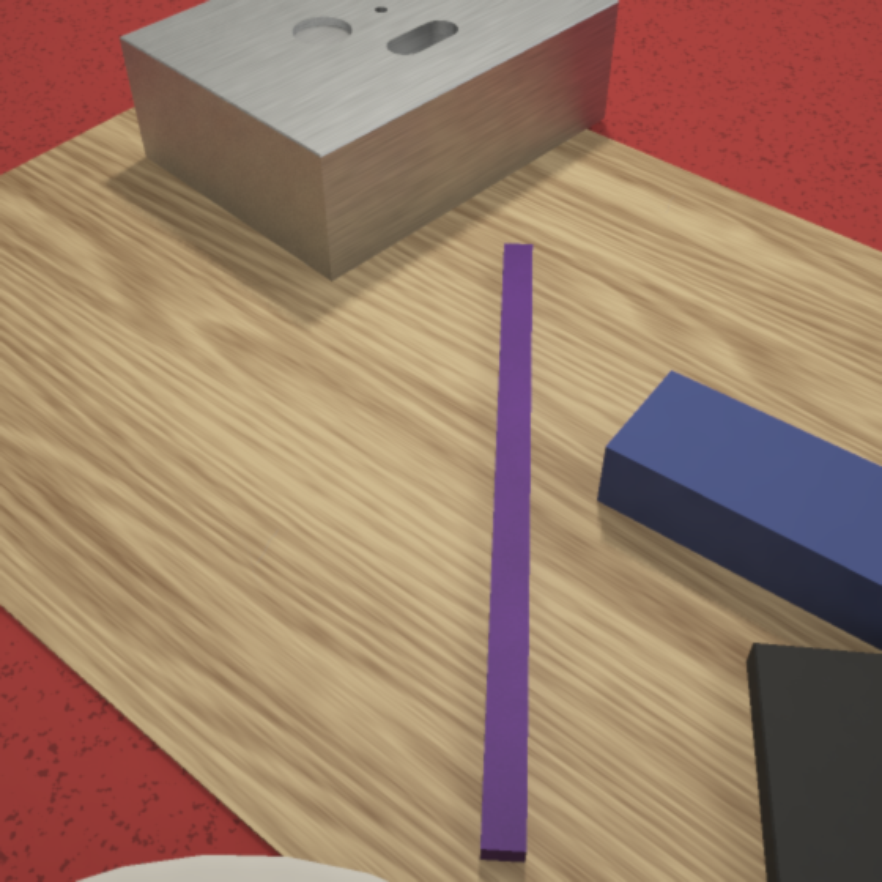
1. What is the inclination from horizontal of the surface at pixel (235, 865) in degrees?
3
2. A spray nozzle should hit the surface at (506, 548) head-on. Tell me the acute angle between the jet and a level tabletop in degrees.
90
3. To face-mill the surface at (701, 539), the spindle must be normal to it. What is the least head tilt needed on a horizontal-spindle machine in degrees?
0
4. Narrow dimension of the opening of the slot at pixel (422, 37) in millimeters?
13
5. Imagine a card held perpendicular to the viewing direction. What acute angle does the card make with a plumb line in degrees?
47
